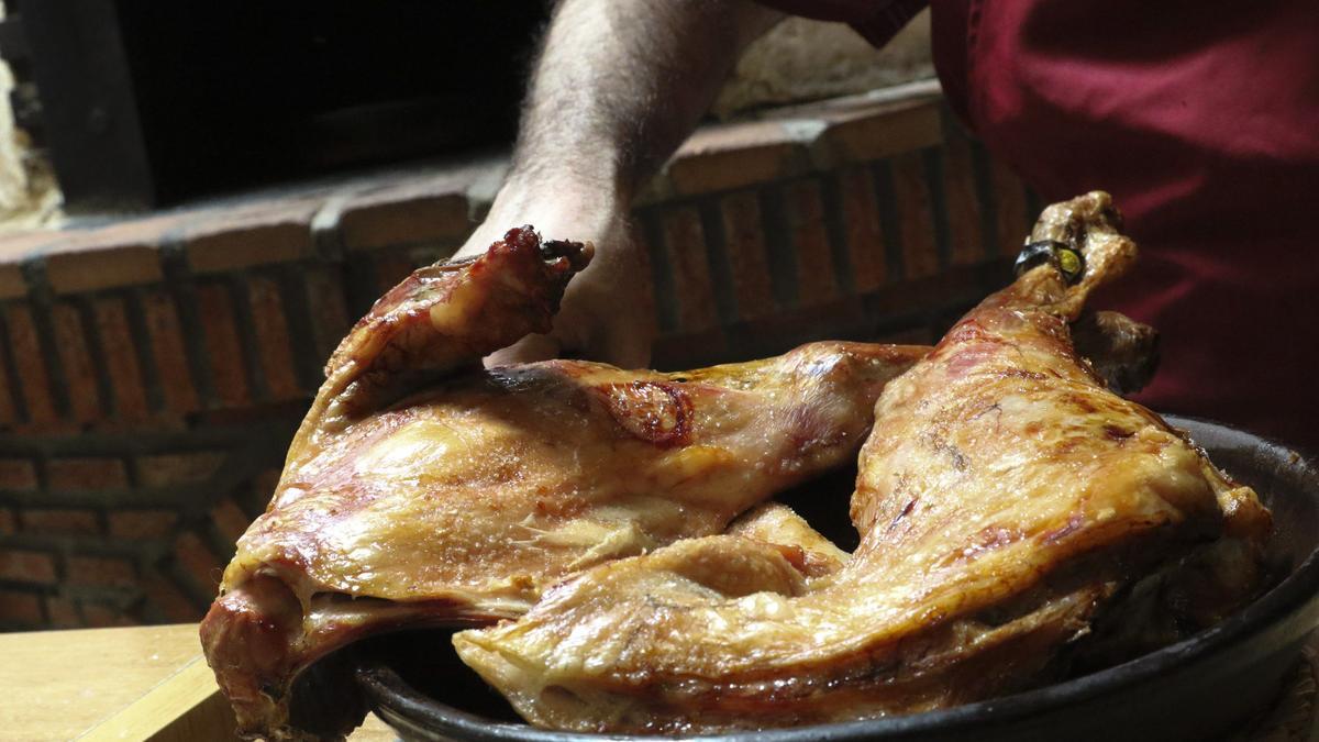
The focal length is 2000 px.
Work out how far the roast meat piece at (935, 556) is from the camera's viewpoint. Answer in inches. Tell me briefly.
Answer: Estimated at 33.8 in.
